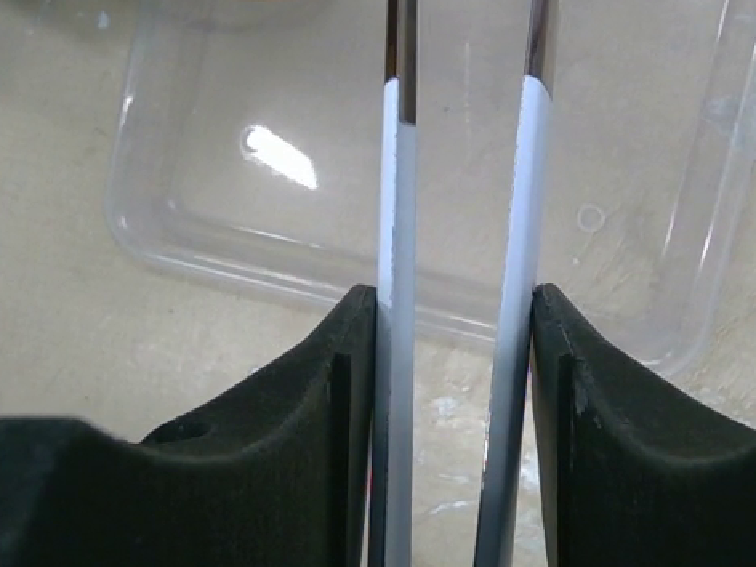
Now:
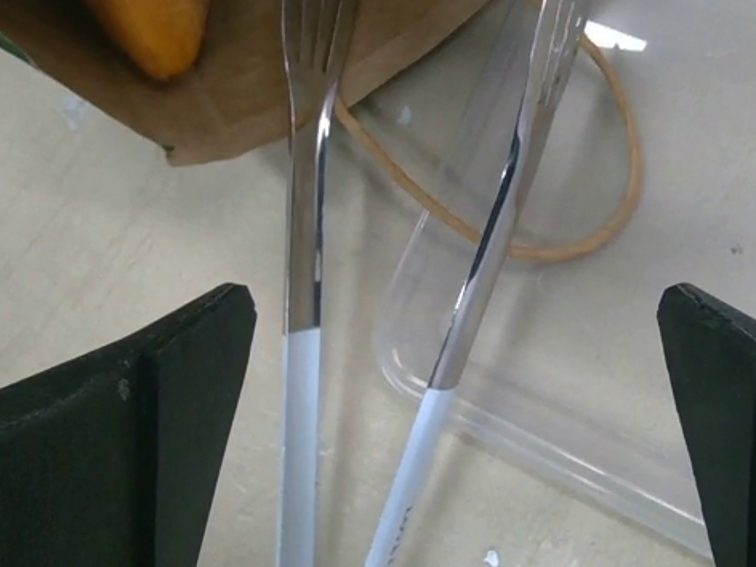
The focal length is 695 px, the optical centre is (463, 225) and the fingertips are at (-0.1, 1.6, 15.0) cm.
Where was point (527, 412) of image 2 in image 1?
[258, 252]
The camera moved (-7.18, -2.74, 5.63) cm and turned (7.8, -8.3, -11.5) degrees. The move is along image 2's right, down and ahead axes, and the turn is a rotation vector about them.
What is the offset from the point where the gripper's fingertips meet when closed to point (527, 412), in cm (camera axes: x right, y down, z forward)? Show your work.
In image 1: (258, 252)
Lens distortion: small
Without the rotation = (258, 252) rotated by (-7.8, 8.3, 11.5) degrees = (351, 314)
Shift in x = 351 - 527 = -176 px
Pixels from centre = 351 - 463 = -112 px
Depth = (focal length * move right - pixels from centre * move ahead) / shift = (695 * (-7.18) - (-112) * 5.63) / (-176) = (-4990.1 - (-630.56)) / (-176) = -4359.54 / (-176) = 24.8 cm
Right of the camera = (x - centre x) * depth / focal length = (527 - 463) * 24.8 / 695 = 2.3 cm
Down from the camera = (y - centre y) * depth / focal length = (412 - 225) * 24.8 / 695 = 6.7 cm
Offset = (right, down, depth) - fingertips = (2.3, 6.7, 24.8) - (-0.1, 1.6, 15.0) = (2.4, 5.1, 9.8) cm
Would the fingertips close on that exact spot? no
